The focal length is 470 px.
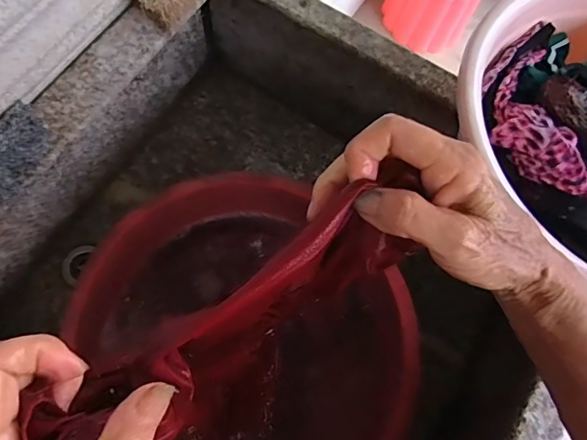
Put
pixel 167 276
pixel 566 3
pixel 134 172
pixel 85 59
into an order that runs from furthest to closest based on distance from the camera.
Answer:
pixel 134 172
pixel 167 276
pixel 85 59
pixel 566 3

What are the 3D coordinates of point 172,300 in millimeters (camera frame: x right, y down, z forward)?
(-143, 94, 550)

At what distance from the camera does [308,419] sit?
54.1 cm

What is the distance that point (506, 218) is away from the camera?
23.4 cm

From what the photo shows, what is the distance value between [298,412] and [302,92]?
430mm

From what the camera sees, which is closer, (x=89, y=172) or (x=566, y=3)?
(x=566, y=3)

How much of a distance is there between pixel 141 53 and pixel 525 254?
437mm

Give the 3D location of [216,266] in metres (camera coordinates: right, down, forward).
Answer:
(-0.096, 0.057, 0.581)

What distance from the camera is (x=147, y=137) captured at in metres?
0.699

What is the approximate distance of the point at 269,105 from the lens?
72.2 centimetres

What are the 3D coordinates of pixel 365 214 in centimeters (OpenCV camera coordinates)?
(3.6, -0.3, 24.1)

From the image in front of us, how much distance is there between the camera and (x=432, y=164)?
0.231 metres

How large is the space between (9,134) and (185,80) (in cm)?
32.3

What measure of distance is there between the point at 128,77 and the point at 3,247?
261 millimetres

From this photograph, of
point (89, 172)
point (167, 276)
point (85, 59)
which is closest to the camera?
point (85, 59)

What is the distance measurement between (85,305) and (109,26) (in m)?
0.314

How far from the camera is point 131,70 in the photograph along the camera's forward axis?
498mm

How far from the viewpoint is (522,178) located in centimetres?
40.7

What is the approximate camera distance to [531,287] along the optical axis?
0.824 ft

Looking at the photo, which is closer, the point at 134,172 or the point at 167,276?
the point at 167,276

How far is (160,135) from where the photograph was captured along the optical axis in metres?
0.706

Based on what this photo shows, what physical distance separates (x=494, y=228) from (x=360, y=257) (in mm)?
75

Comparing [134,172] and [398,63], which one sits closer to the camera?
[398,63]
